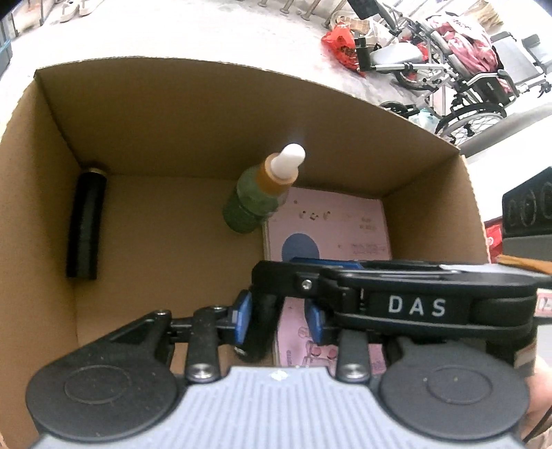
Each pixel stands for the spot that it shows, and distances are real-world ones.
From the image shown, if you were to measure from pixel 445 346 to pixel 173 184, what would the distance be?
0.203 m

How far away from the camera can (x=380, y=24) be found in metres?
1.048

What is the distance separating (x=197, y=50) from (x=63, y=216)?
110.6 cm

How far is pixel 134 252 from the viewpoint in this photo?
169mm

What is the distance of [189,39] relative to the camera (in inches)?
33.99

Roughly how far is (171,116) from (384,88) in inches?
65.19

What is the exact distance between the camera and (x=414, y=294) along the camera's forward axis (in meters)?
0.079

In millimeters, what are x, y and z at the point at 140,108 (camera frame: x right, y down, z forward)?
(-79, -72, 118)

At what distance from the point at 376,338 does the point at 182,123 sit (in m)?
0.152

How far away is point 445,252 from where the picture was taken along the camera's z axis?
220 millimetres

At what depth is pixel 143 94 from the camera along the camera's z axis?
0.108 meters

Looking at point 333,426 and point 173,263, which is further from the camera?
point 173,263

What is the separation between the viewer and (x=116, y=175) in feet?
0.568

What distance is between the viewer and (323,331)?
0.316ft

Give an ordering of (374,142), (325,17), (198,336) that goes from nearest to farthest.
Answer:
(198,336) → (374,142) → (325,17)

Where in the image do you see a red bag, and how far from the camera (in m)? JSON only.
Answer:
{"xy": [340, 45], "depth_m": 1.125}

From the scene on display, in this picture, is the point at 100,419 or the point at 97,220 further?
the point at 97,220

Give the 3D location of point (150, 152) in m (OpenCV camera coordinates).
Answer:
(-0.091, -0.058, 0.158)
